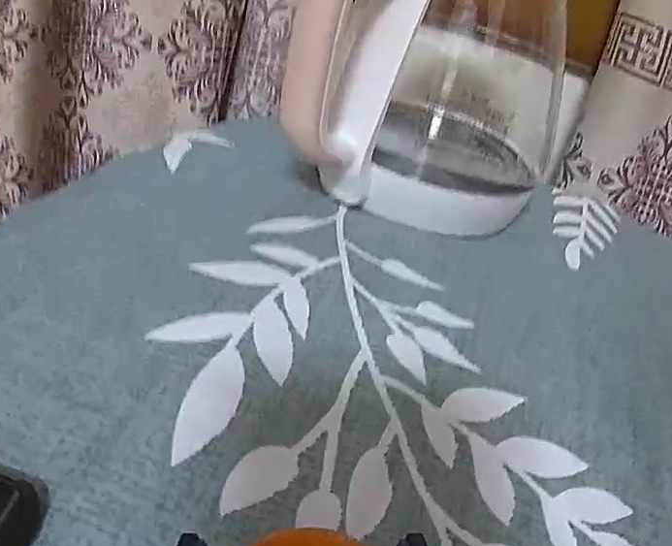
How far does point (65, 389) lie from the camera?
0.557 feet

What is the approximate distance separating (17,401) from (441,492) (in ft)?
0.443

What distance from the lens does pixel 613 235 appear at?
0.413 meters

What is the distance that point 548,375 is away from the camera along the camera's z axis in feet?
0.792

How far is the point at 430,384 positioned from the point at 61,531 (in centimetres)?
13.9

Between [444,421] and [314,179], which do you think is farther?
[314,179]

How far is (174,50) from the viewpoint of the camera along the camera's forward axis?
51.6 cm

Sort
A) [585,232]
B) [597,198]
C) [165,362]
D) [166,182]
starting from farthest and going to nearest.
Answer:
1. [597,198]
2. [585,232]
3. [166,182]
4. [165,362]

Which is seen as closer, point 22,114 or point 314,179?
point 314,179

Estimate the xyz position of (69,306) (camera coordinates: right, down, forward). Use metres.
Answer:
(-0.096, 0.009, 0.202)

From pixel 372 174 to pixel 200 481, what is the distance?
0.731 ft

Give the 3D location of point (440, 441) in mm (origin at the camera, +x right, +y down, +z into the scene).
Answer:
(36, 56, 193)

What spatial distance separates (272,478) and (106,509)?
0.049m

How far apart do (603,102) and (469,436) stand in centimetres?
37.0

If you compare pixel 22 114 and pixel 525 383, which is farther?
pixel 22 114

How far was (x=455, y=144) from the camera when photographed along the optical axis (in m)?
0.344

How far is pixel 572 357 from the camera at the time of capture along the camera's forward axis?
26.0 centimetres

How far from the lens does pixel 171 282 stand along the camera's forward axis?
0.228 m

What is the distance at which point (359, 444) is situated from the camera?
0.601 feet

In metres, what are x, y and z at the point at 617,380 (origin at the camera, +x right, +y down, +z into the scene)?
(0.132, 0.044, 0.254)

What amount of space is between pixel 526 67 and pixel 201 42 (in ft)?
0.977

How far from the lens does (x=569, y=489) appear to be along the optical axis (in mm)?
188

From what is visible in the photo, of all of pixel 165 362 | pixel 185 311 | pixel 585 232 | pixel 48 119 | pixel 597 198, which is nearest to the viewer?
pixel 165 362
